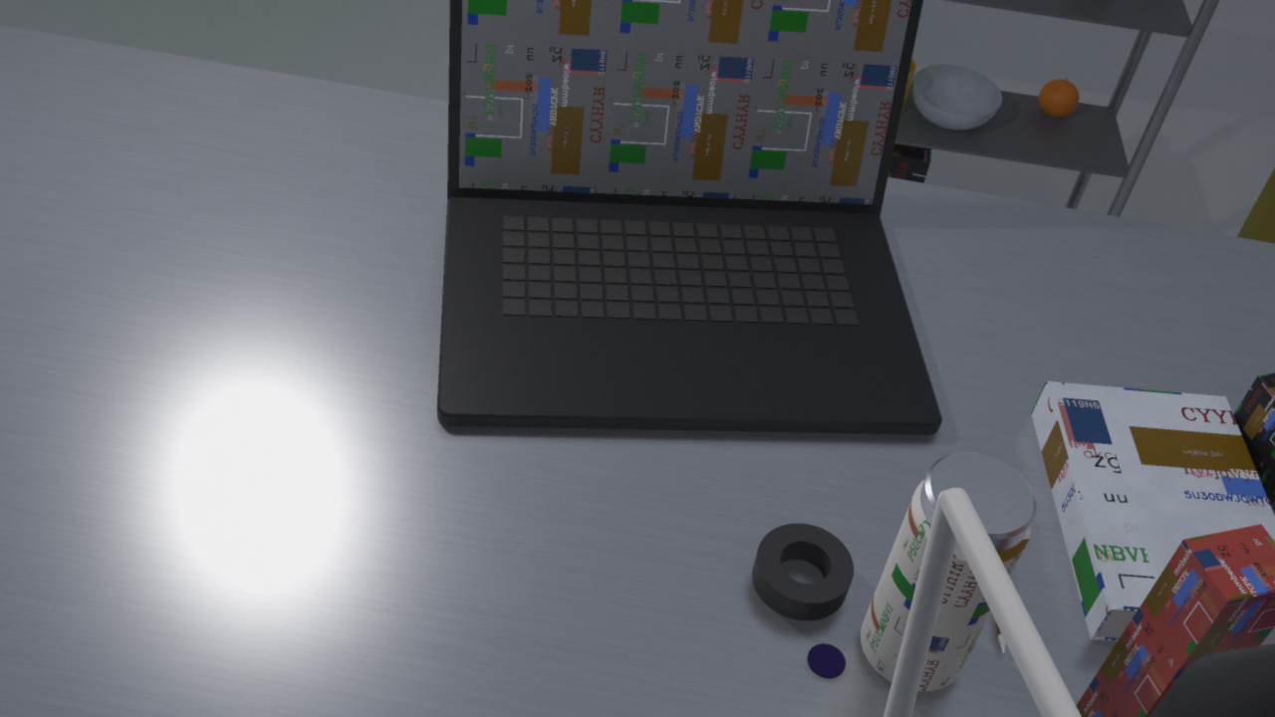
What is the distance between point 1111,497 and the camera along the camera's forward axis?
2.848ft

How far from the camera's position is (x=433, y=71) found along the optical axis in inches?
103.36

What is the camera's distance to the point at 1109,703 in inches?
27.97

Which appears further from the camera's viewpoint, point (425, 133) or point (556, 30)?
point (425, 133)

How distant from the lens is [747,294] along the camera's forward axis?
39.45 inches

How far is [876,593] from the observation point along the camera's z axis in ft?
2.554

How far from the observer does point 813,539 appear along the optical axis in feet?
2.743

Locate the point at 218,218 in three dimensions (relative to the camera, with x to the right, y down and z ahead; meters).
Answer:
(-0.320, -0.107, 1.019)

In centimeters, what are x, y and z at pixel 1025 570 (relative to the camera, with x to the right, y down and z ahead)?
(25.0, 13.6, 86.1)

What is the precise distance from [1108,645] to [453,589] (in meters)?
0.404

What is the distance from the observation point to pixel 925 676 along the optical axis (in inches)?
30.33

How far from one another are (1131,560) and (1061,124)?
1552mm

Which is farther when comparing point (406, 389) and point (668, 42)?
point (668, 42)

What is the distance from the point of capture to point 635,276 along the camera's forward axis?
100.3 cm

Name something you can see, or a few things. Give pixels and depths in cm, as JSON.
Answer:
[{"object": "book", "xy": [1141, 487], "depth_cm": 87.7}, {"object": "laptop", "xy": [677, 217], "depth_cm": 106.0}]

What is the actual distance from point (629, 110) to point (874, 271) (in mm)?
227

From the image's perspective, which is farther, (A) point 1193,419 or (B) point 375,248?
(B) point 375,248

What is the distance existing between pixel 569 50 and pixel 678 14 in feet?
0.280
